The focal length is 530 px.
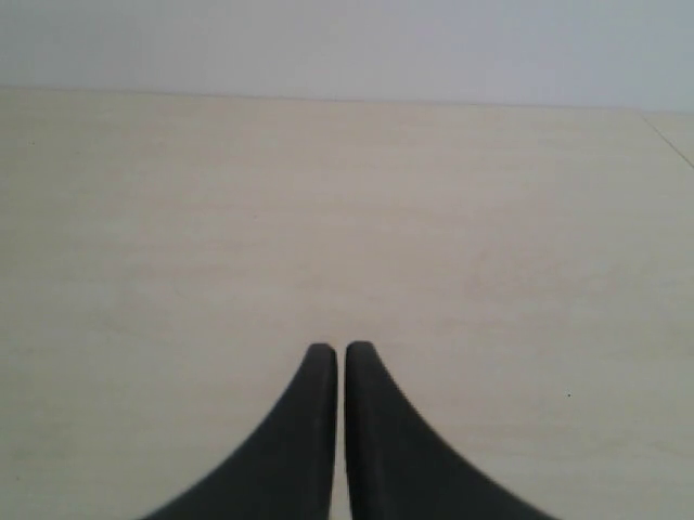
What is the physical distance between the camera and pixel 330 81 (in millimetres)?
641

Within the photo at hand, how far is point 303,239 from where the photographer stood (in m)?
0.429

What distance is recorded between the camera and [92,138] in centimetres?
55.1

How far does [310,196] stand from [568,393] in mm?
263

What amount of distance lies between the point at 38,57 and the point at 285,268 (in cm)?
44.9

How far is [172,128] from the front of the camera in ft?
1.891

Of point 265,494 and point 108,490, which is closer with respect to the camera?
point 265,494

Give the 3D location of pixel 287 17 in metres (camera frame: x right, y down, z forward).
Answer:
(-0.064, -0.245, 0.595)

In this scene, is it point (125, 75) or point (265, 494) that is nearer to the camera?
point (265, 494)

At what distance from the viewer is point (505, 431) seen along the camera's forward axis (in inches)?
11.72

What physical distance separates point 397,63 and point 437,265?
12.32 inches

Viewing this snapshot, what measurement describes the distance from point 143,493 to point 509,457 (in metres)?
0.186

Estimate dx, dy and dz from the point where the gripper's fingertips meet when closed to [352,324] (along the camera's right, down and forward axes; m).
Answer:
(0.006, 0.025, 0.238)

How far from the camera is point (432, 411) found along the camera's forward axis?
30.6cm

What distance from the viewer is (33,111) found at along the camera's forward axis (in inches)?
23.52

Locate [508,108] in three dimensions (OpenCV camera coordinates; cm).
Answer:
(19.8, -15.9, 65.5)

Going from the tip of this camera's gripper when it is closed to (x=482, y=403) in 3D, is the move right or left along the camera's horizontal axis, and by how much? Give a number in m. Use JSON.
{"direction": "right", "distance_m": 0.080}

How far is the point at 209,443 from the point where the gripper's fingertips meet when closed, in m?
0.195

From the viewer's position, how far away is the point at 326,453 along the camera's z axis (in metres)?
0.077

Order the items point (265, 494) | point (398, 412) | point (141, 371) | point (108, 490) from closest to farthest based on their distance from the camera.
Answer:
point (265, 494)
point (398, 412)
point (108, 490)
point (141, 371)

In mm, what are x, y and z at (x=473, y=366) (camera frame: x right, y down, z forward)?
(79, 79, 333)

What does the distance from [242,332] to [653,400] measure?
253 millimetres

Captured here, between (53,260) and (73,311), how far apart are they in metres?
0.061

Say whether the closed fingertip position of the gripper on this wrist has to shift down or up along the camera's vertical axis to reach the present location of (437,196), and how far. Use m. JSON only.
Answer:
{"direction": "up", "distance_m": 0.071}

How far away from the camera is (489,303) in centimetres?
37.9

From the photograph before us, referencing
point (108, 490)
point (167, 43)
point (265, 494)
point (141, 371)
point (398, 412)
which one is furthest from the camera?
point (167, 43)
